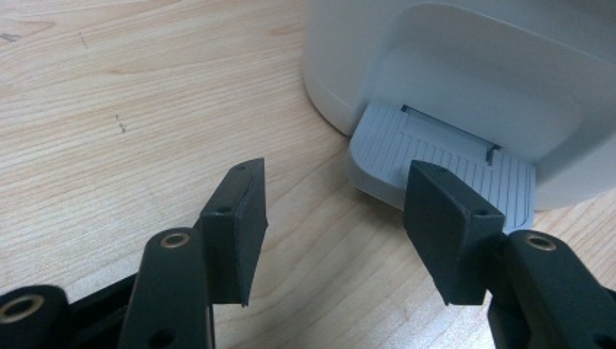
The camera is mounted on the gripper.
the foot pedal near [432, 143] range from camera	0.121 m
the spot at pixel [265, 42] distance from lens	0.185 m
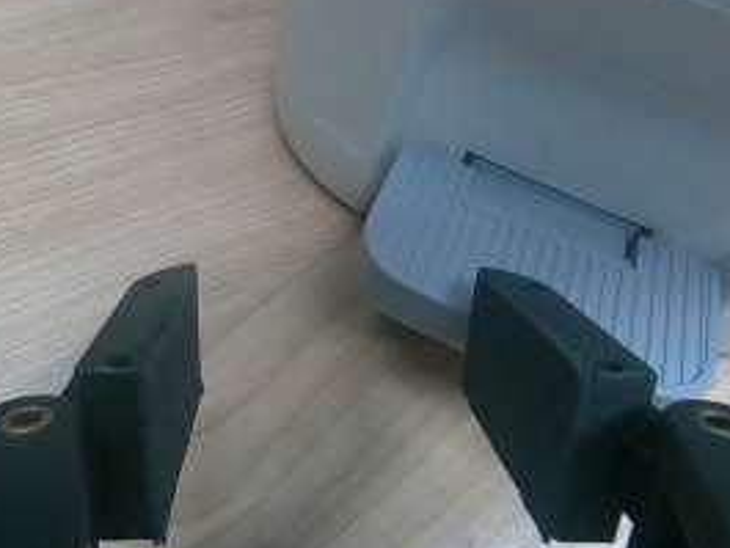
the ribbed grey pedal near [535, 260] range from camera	0.121 m
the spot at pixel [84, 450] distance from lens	0.061 m
